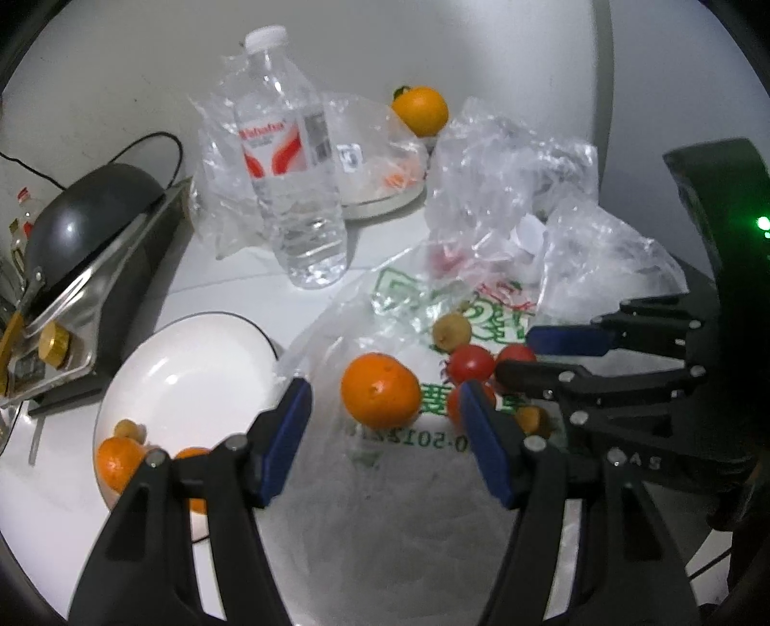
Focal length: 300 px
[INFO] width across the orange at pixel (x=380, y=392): 44 mm
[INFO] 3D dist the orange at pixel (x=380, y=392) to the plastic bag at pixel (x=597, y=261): 199 mm
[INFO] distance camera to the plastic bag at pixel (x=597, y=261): 191 mm
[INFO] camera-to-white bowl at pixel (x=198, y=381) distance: 193 mm
